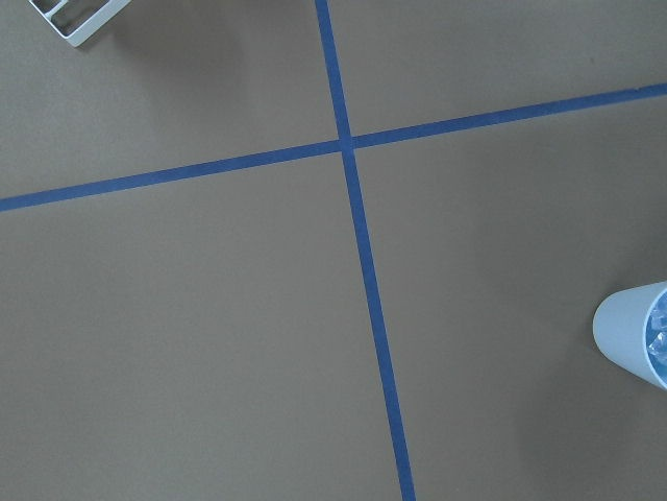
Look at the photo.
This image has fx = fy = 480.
Estimate, in the real 3D scene, the distance from the spot at [336, 31] to the spot at [67, 253].
[A] 131 mm
[B] 278 mm
Answer:
[B]
Estimate, in the real 3D scene, the distance from the light blue cup at [635, 333] to the spot at [336, 163].
[A] 237 mm
[B] 402 mm
Answer:
[A]
Estimate, in the real 3D scene, the distance from the spot at [179, 88] to the spot at [26, 184].
[A] 26 mm
[B] 47 mm
[C] 146 mm
[D] 82 mm
Answer:
[C]
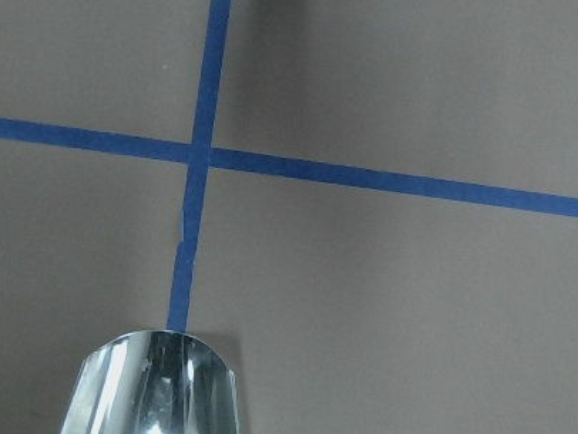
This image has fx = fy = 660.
Estimate, in the real 3D scene, the distance from the spot at [9, 214] to the spot at [359, 228].
[A] 94 mm
[B] 173 mm
[C] 319 mm
[D] 587 mm
Answer:
[B]
Estimate, in the real 3D scene, the distance from the spot at [293, 246] to the spot at [271, 77].
[A] 30 mm
[B] 51 mm
[C] 146 mm
[D] 86 mm
Answer:
[D]
Estimate, in the real 3D scene, the distance from the spot at [268, 199] to the spot at [403, 178].
[A] 112 mm
[B] 44 mm
[C] 27 mm
[D] 70 mm
Answer:
[D]
